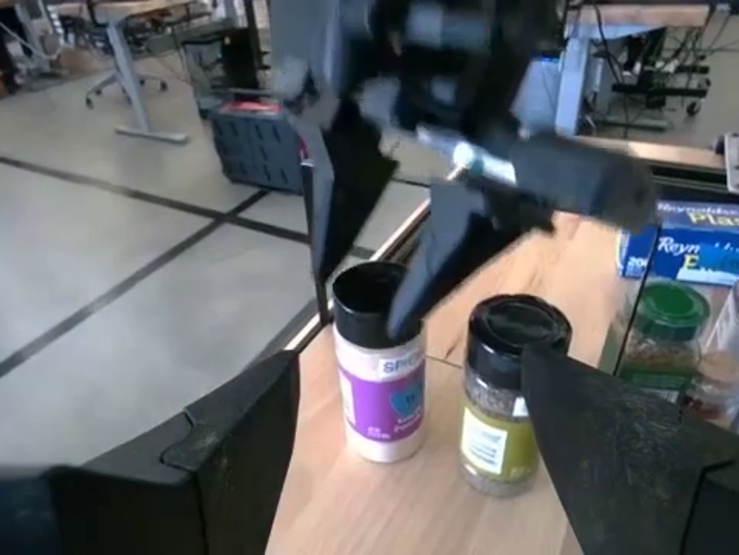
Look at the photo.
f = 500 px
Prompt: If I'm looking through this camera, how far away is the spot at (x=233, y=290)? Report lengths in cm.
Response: 189.1 cm.

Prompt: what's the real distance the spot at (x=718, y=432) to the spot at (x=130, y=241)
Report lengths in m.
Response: 2.466 m.

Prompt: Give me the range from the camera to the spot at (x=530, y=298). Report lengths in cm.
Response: 22.9 cm.

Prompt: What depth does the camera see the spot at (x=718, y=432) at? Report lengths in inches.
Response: 2.6 in.

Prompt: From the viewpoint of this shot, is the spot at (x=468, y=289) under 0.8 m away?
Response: Yes.

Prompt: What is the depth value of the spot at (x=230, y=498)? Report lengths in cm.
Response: 6.6 cm.

